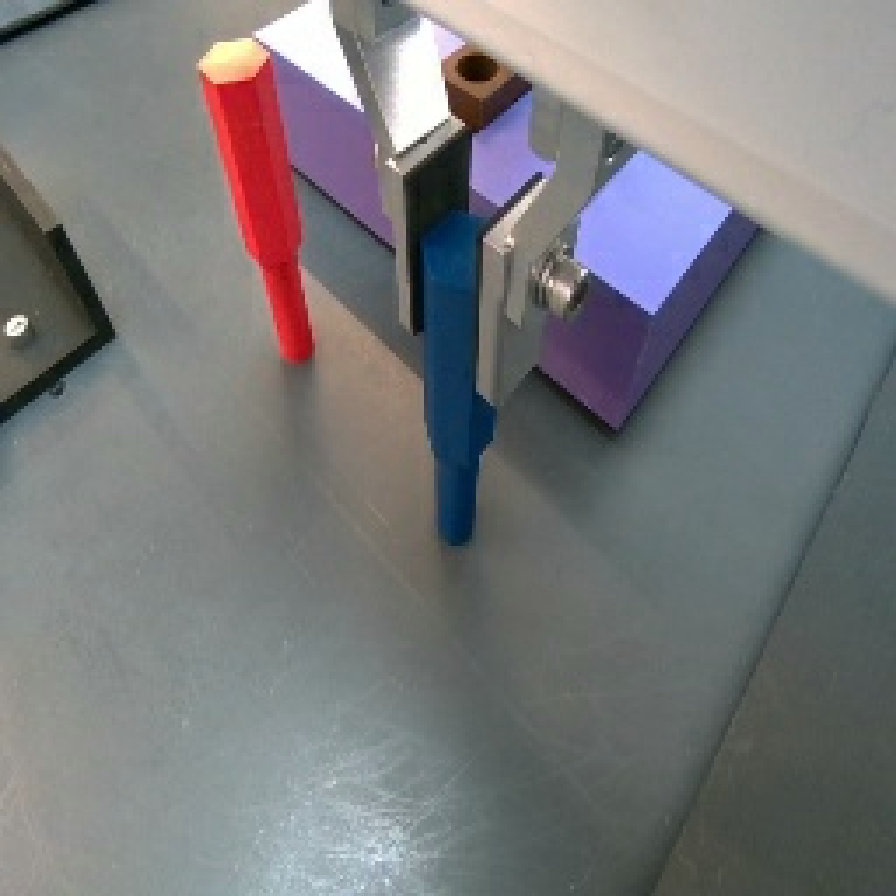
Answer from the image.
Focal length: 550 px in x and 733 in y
(1) Could you tell me whether the red peg would fit into a gap 48 millimetres wide?
Solution: yes
(2) Can you tell how far the red peg is from the camera in millimetres? Roughly is fine.
Solution: About 194 millimetres from the camera.
